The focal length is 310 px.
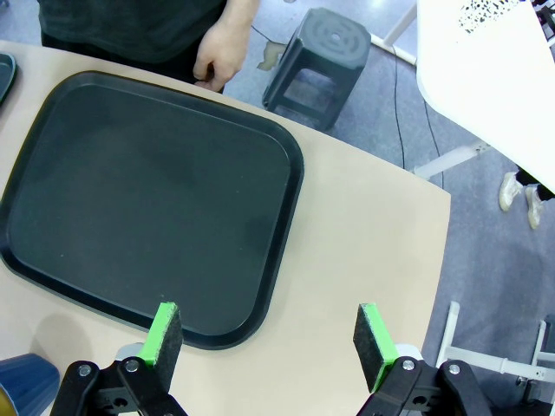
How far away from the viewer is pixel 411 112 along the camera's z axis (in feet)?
4.884

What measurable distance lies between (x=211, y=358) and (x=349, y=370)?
0.552 feet

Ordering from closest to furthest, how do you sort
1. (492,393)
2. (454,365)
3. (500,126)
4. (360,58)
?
(454,365)
(500,126)
(360,58)
(492,393)

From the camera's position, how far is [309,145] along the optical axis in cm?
38.4

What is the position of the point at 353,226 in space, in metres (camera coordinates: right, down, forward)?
(0.093, 0.014, 0.379)

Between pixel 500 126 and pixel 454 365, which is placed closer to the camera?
pixel 454 365

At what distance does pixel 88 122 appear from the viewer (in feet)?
1.059

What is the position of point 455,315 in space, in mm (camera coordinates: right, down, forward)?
(877, 495, 1323)

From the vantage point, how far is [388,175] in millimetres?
405

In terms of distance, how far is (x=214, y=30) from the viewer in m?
0.379

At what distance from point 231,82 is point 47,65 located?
1.050m

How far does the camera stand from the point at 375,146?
1395 millimetres

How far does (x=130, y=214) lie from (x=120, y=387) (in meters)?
0.271

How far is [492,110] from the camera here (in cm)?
49.6

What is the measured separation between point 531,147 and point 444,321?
108.4cm

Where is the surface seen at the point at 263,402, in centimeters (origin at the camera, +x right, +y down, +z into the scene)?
(-1.7, 21.7, 31.8)

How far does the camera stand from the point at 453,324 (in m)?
1.310

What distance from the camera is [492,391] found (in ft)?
4.385

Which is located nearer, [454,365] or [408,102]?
[454,365]

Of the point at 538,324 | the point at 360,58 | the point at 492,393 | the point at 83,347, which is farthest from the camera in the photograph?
the point at 538,324

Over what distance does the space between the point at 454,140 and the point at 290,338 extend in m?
1.636

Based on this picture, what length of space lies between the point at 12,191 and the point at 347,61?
1.025 metres

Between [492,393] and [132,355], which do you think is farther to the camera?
[492,393]
